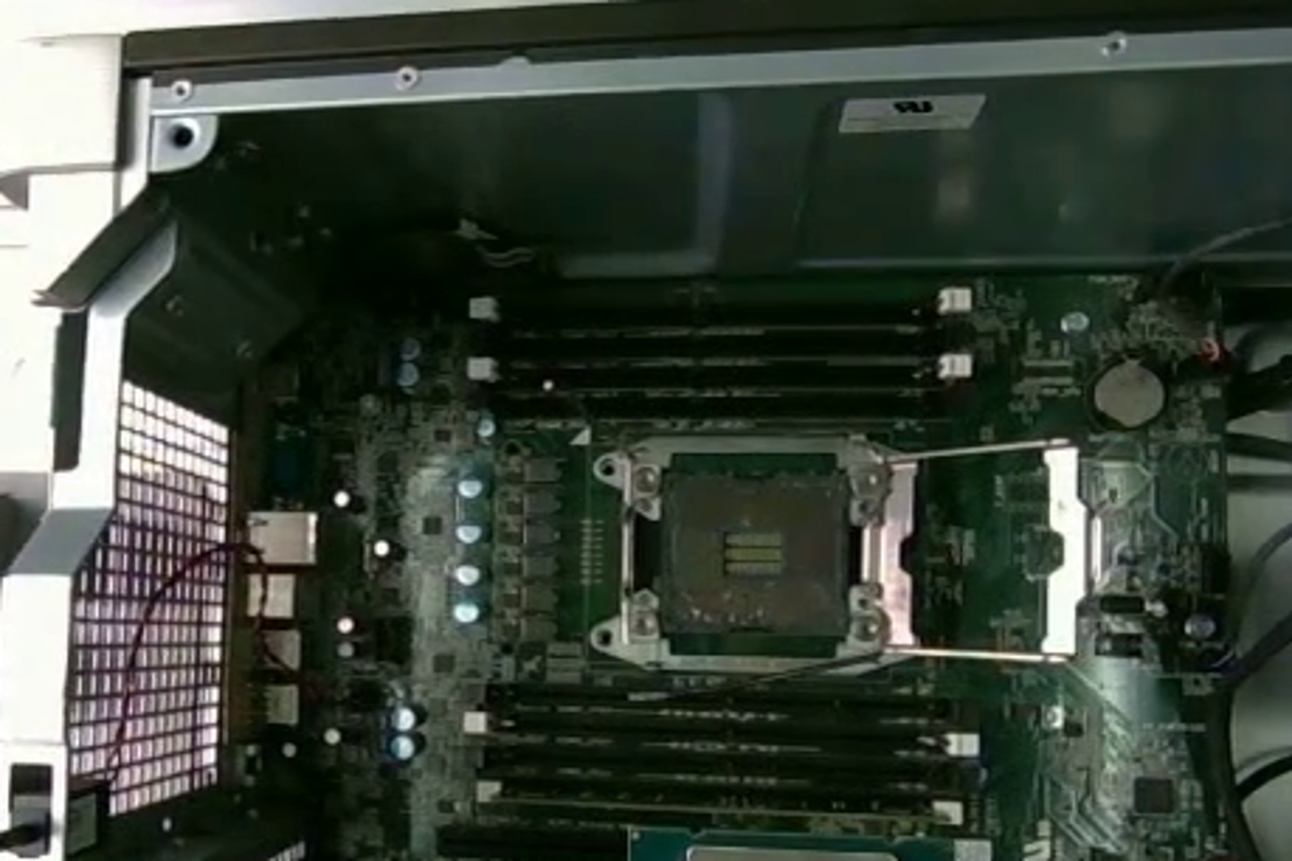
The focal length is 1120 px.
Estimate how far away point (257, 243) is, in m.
0.29
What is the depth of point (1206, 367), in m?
0.32
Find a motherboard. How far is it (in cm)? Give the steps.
Position in the image: (752, 600)
Edge pixels: (282, 744), (1183, 744)
Span in pixels = 1183 - 282 = 901 px
True span ~ 27.4 cm
Depth = focal length * true span / span in pixels = 1120 * 27.4 / 901 = 34.1 cm
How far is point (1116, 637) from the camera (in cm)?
32.5
